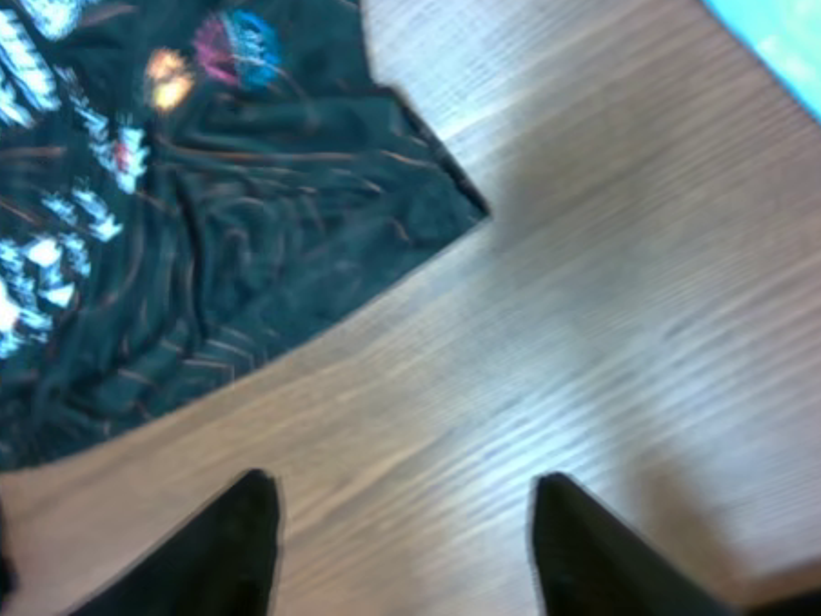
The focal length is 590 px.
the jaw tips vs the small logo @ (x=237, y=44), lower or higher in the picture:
Lower.
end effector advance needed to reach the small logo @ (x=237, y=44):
273 millimetres.
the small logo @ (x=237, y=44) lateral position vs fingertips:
92 millimetres to the left.
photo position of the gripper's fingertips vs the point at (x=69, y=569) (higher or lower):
Higher.
